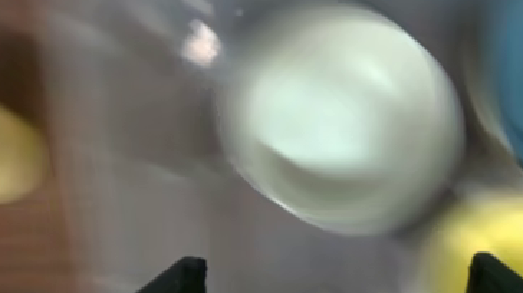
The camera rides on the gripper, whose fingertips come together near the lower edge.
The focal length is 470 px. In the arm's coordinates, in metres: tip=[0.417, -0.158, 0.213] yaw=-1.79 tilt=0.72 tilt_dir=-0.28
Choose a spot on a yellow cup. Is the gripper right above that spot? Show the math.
Yellow cup: at (513, 226)
Spot straight below the gripper: (304, 251)
Gap right in the image: about 0.089 m
Gap up in the image: about 0.015 m
Image right, in the arm's axes = (cos(yaw), sin(yaw)) = (cos(-1.79), sin(-1.79)) = (-0.217, -0.976)
Image up, in the arm's axes = (-sin(yaw), cos(yaw)) = (0.976, -0.217)
Move = gap right * image right + gap up * image up = 0.089 * (-0.217, -0.976) + 0.015 * (0.976, -0.217) = (-0.005, -0.090) m
Target = tip + move = (0.417, -0.158) + (-0.005, -0.090) = (0.412, -0.248) m
Distance to move = sqrt((-0.005)^2 + (-0.090)^2) = 0.090 m
Lined up (within 0.02 m)? 0.090 >= 0.02, so no
